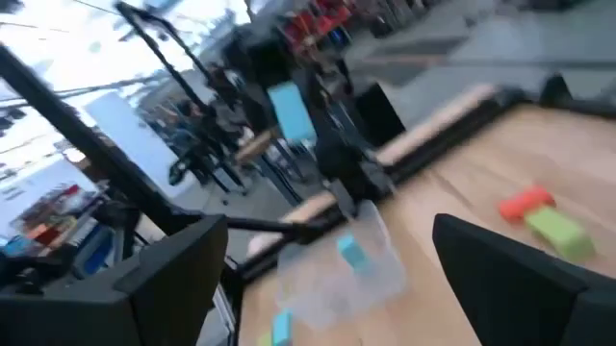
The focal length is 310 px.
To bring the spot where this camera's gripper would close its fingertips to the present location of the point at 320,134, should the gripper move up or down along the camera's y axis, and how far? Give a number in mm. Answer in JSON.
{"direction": "up", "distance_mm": 92}

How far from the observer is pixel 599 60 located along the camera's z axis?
78.28 inches

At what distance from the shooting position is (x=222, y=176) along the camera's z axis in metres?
2.04

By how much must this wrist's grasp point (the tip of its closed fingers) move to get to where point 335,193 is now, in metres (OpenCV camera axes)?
(0.051, 0.032, 0.563)

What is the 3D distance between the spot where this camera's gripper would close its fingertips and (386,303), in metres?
0.40

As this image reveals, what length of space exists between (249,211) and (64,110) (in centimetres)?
264.7

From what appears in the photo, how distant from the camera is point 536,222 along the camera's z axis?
1.231 ft

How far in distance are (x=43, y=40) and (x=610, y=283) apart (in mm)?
5369

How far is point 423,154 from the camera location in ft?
2.21

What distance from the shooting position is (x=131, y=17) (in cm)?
178.4

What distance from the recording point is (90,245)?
3472 mm

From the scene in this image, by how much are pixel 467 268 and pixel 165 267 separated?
79 mm

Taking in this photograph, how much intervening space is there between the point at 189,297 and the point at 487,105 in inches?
29.08

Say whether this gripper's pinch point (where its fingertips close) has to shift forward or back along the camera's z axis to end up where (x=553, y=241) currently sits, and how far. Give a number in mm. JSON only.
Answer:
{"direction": "forward", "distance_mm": 241}

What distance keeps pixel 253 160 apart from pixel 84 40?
378.0 cm

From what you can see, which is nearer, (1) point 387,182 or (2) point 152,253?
(2) point 152,253

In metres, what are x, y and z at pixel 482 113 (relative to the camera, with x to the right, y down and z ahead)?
(0.371, -0.119, 0.653)

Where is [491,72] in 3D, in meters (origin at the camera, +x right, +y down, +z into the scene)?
(1.610, -0.853, 2.700)

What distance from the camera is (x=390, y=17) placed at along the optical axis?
581.1 centimetres

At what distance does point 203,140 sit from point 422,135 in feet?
5.36

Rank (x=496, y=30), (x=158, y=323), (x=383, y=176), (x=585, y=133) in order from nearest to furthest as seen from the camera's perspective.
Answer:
(x=158, y=323) → (x=585, y=133) → (x=383, y=176) → (x=496, y=30)

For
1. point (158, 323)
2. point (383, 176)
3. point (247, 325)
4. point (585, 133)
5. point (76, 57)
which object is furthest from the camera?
point (76, 57)

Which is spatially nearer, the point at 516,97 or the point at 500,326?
the point at 500,326

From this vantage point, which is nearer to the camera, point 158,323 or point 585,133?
point 158,323

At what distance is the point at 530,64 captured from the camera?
2414mm

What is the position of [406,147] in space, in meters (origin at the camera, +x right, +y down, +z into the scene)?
(0.240, -0.055, 0.751)

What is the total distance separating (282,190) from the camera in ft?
6.69
